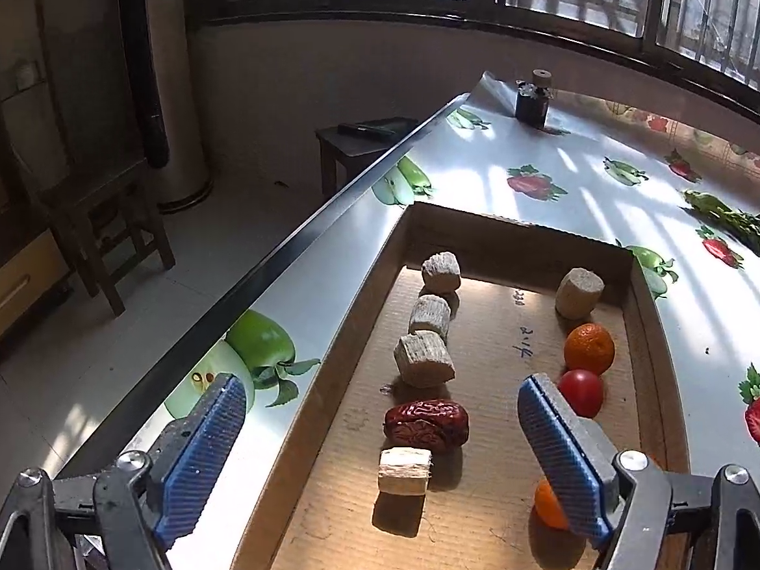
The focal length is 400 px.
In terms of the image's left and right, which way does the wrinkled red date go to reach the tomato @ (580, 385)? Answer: right
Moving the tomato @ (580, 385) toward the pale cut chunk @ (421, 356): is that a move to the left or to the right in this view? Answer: left
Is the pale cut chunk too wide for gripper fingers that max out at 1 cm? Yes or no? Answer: yes
